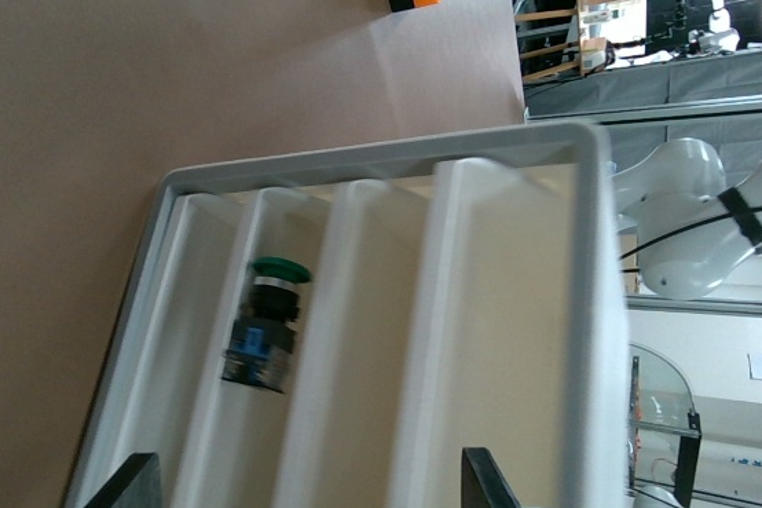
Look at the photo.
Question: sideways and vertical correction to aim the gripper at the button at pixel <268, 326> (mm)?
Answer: left 36 millimetres; up 11 millimetres

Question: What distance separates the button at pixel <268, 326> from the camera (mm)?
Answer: 318 millimetres

